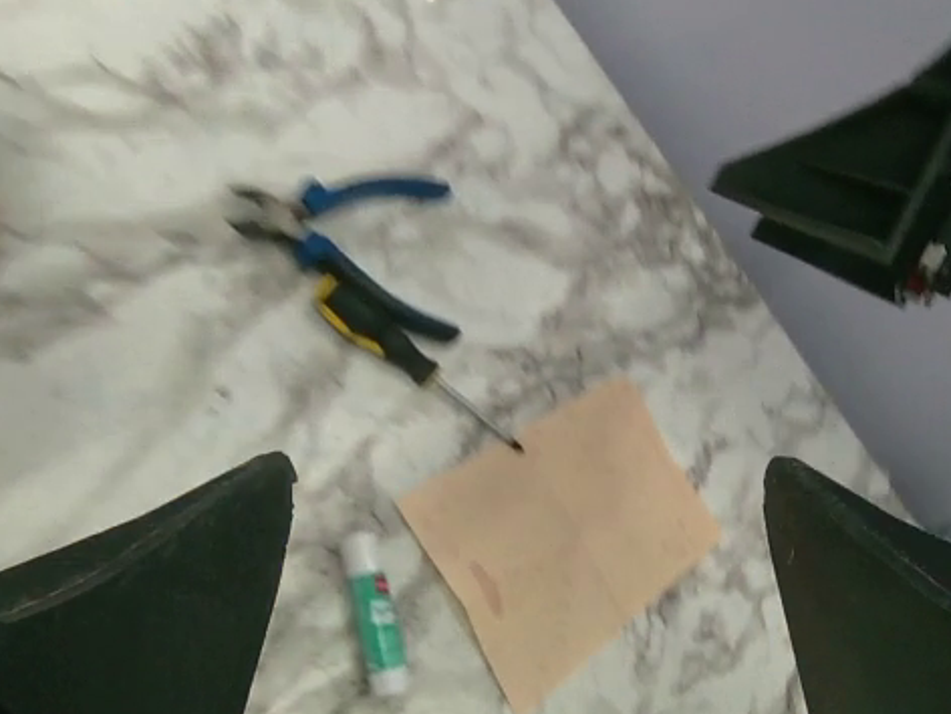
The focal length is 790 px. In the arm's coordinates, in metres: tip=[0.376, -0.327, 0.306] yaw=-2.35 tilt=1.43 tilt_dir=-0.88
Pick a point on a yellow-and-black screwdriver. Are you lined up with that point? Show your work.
Yellow-and-black screwdriver: at (361, 323)
Going straight down, the gripper lands at: (199, 681)
Gap right in the image ≈ 0.042 m
Gap up in the image ≈ 0.194 m
Image right, in the arm's axes = (cos(yaw), sin(yaw)) = (cos(-2.35), sin(-2.35)) = (-0.703, -0.711)
Image up, in the arm's axes = (-sin(yaw), cos(yaw)) = (0.711, -0.703)
Move = gap right × image right + gap up × image up = 0.042 × (-0.703, -0.711) + 0.194 × (0.711, -0.703) = (0.108, -0.166) m
New position = tip + move = (0.376, -0.327) + (0.108, -0.166) = (0.484, -0.493) m
Distance to move = √(0.108² + (-0.166)²) = 0.198 m
Lined up (within 0.02 m)? 0.198 ≥ 0.02, so no
